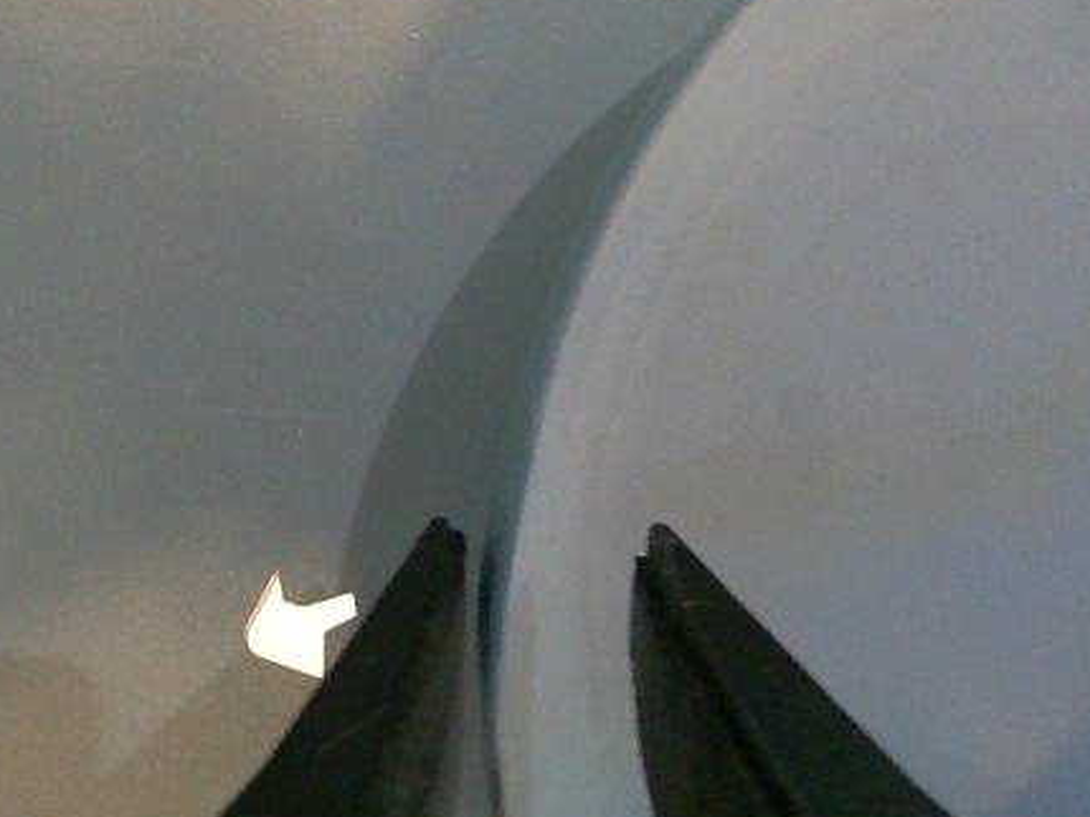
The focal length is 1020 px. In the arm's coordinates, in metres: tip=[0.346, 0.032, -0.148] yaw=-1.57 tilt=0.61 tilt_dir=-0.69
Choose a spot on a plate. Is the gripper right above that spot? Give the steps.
Plate: pixel (916, 333)
Going straight down, the gripper lands at: (488, 522)
Offset right in the image ≈ 0.064 m
Offset up in the image ≈ 0.021 m
Image right, in the arm's axes = (cos(yaw), sin(yaw)) = (cos(-1.57), sin(-1.57)) = (0.001, -1.000)
Image up, in the arm's axes = (-sin(yaw), cos(yaw)) = (1.000, 0.001)
Move = offset right * image right + offset up * image up = 0.064 * (0.001, -1.000) + 0.021 * (1.000, 0.001) = (0.021, -0.064) m
Goal = tip + move = (0.346, 0.032) + (0.021, -0.064) = (0.367, -0.032) m
Distance to move = sqrt(0.021^2 + (-0.064)^2) = 0.067 m
Lined up (within 0.02 m)? 0.067 >= 0.02, so no
